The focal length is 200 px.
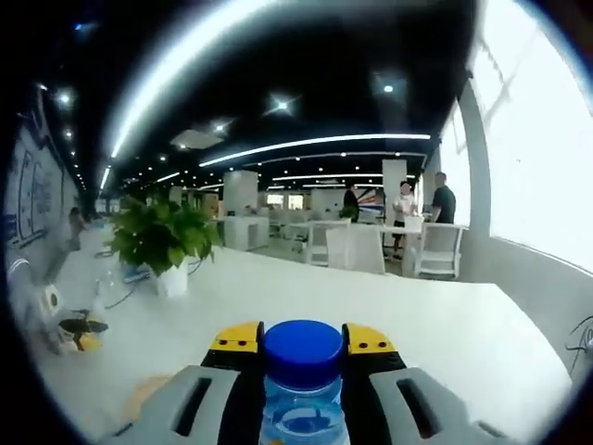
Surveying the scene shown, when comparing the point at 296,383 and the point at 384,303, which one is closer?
the point at 296,383

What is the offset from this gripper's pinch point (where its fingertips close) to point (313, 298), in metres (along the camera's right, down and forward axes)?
(0.017, 0.174, 0.488)

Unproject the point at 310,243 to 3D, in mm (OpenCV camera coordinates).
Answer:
(64, 163, 2116)

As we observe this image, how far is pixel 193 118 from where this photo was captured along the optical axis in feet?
8.67

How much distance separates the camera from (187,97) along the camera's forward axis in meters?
2.08

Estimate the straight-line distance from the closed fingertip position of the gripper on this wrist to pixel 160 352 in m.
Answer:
0.39

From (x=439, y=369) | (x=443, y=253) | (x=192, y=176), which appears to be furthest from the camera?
(x=192, y=176)

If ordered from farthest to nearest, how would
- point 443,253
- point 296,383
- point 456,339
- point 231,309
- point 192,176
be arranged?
1. point 192,176
2. point 443,253
3. point 231,309
4. point 456,339
5. point 296,383

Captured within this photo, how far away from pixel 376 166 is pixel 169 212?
5506 millimetres

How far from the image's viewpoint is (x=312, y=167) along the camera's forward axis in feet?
17.37

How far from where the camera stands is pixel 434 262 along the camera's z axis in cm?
165.4

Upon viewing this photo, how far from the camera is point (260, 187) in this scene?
5.44m

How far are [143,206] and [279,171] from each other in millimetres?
5163

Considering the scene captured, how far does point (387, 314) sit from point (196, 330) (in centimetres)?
50.8

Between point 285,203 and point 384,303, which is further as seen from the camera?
point 285,203

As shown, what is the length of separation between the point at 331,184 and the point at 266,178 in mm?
1846

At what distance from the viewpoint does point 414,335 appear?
371 mm

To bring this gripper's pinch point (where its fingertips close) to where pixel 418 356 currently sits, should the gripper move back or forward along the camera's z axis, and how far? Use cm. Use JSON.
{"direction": "forward", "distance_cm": 16.4}

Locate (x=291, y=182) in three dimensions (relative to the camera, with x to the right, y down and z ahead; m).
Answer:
(-0.376, -1.278, 5.331)

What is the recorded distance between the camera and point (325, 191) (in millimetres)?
5211

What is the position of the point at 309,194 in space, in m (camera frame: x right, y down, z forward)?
(0.109, -0.919, 5.249)

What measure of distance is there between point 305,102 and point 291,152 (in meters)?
2.15

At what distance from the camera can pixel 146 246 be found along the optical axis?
0.41 meters

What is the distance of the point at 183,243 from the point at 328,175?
511.1cm

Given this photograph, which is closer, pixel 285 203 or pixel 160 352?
pixel 160 352

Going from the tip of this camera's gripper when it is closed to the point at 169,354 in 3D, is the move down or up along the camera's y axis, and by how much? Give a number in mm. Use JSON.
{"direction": "down", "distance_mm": 199}

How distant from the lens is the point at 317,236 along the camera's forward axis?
210.2 cm
